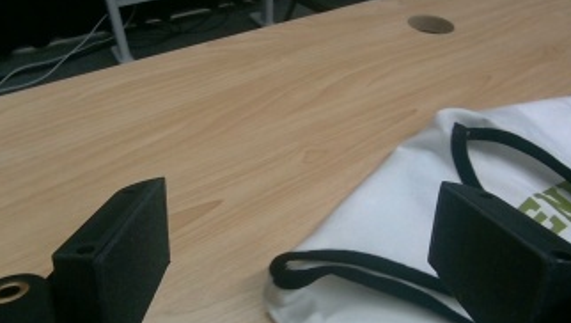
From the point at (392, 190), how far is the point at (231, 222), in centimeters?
Estimated: 9.6 centimeters.
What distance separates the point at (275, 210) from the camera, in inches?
I'd say 9.1 inches.
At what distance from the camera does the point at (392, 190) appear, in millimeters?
It's about 229 millimeters away.
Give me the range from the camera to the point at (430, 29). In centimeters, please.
Maybe 42.7 centimeters.
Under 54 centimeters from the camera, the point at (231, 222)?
Yep.
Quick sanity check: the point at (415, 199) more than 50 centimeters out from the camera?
Nope.
